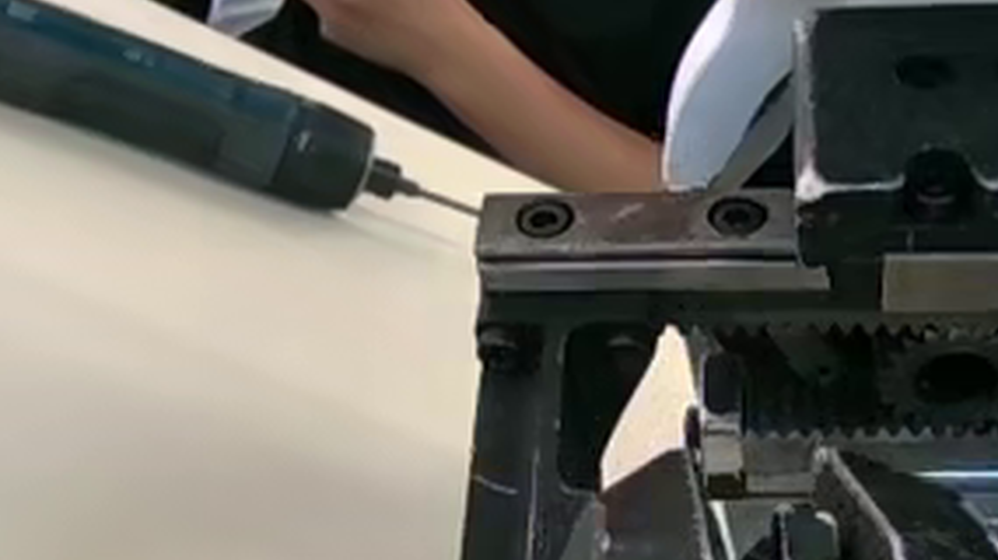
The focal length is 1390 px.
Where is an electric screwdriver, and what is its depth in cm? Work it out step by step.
Pixel: (131, 99)
Edge pixels: (165, 155), (200, 60)
Span in the image = √((200 - 165)² + (155 - 60)²) = 101 px
Real span ≈ 3.8 cm
Distance from the camera = focal length · real span / span in the image = 1390 · 3.8 / 101 = 52.3 cm
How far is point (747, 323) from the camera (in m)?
0.137
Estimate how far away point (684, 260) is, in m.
0.132
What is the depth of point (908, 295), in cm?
12.8
